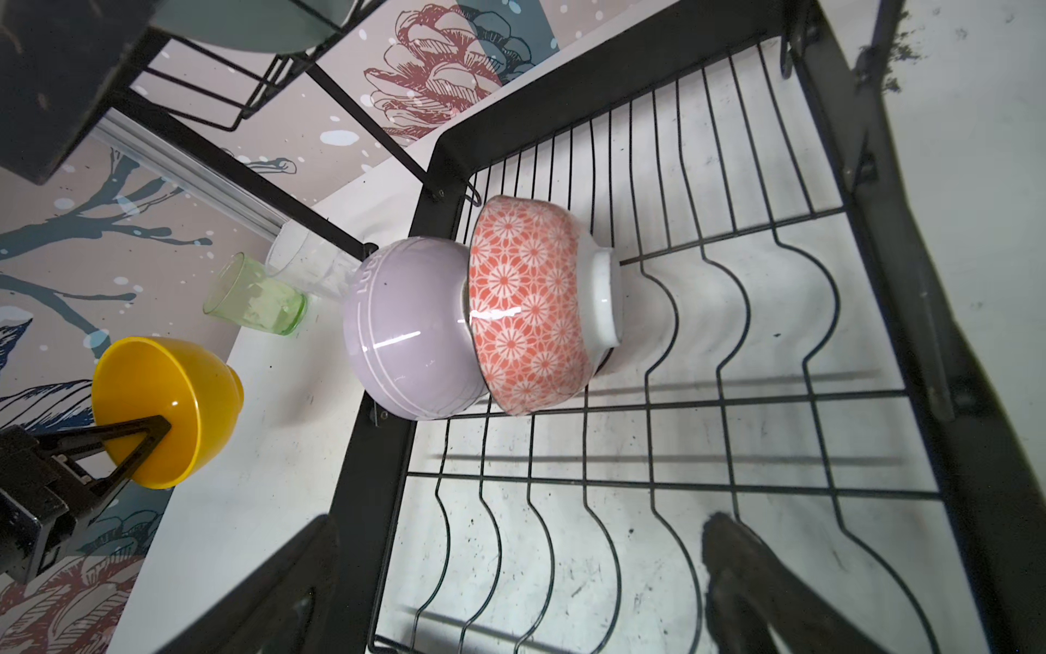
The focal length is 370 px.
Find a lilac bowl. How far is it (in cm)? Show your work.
Location: (412, 350)
Endpoints: (400, 241), (422, 419)
Size in the image = sqrt((422 - 400)**2 + (419 - 241)**2) = 179 px
True size ~ 10.2 cm
Distance = focal length * true size / size in the image = 370 * 10.2 / 179 = 21.1 cm
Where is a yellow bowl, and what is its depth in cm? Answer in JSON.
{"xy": [165, 377], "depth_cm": 32.3}
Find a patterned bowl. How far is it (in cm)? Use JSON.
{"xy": [542, 276], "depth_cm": 16.4}
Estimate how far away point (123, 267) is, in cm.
56.4
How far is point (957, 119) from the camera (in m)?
0.196
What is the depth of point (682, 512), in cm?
18.9
